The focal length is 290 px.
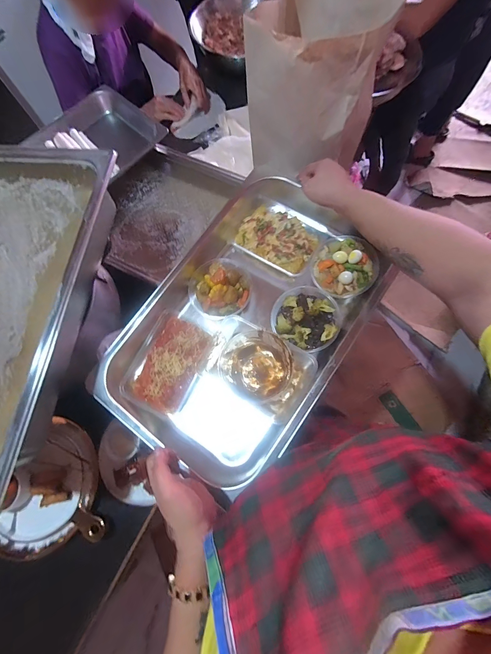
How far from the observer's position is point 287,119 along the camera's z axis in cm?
51.3

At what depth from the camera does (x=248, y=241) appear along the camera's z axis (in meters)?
0.552

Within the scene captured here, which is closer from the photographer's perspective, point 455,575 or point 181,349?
point 455,575

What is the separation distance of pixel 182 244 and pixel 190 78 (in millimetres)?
549

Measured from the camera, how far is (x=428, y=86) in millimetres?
1041

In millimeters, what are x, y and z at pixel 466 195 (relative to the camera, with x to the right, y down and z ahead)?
(1251, -749, 1613)

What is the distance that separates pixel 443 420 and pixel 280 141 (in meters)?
1.306

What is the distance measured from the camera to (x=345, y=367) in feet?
4.703

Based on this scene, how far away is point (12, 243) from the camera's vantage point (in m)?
0.469

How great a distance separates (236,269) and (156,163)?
19.97 inches

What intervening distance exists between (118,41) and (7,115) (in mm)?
733

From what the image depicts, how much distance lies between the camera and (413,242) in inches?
13.69

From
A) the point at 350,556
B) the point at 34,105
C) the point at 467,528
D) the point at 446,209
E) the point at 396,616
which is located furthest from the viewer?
the point at 446,209

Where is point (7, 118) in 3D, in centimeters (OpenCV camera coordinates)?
(-101.2, -88.7, 118.8)

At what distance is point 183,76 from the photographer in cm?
82.8

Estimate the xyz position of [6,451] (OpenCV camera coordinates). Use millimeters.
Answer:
(-296, 153, 352)

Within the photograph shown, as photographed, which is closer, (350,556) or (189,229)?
(350,556)

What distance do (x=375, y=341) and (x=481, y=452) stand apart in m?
1.314

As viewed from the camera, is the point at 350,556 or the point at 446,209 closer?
the point at 350,556

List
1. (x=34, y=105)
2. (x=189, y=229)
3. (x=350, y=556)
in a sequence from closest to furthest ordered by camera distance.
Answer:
(x=350, y=556), (x=189, y=229), (x=34, y=105)

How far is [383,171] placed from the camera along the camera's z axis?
138.7 centimetres

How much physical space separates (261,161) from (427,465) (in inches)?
24.87

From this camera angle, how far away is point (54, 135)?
2.341 ft
